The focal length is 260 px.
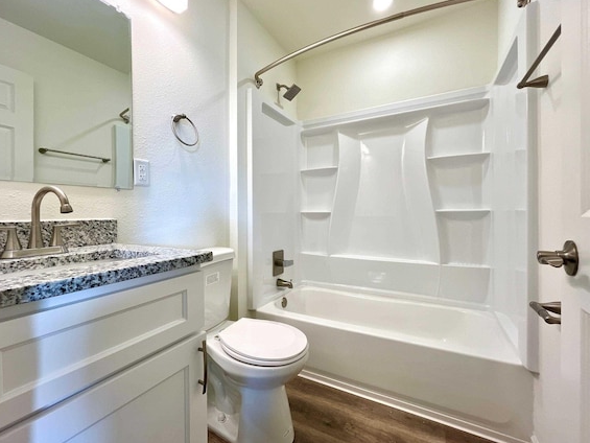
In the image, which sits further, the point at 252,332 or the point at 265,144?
the point at 265,144

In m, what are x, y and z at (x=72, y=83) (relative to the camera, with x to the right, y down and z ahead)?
(-0.88, -0.55, 0.95)

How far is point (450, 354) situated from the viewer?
1356 mm

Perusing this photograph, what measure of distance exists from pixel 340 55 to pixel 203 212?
1915 millimetres

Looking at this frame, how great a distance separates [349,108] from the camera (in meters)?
2.35

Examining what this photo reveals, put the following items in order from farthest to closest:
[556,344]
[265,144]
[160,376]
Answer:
[265,144] > [556,344] > [160,376]

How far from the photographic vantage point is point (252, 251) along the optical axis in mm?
1796

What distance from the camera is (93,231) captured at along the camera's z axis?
1005 mm

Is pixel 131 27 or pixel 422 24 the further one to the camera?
pixel 422 24

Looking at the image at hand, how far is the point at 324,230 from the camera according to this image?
251cm

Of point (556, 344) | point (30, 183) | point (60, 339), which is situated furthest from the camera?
point (556, 344)

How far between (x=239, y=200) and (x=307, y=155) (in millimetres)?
1105

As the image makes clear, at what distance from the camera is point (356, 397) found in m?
1.57

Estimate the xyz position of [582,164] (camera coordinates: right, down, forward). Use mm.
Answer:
(607, -123, 581)

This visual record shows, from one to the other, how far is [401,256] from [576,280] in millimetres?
1621

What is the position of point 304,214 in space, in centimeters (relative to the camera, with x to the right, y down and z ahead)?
(9, -8, 256)

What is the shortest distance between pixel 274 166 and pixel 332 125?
2.38 ft

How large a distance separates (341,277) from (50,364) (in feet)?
6.97

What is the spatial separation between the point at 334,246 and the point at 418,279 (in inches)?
28.3

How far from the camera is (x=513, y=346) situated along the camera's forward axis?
139cm

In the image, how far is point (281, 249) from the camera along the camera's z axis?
223 centimetres

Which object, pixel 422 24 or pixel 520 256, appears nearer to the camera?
pixel 520 256

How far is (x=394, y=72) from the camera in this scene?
217cm
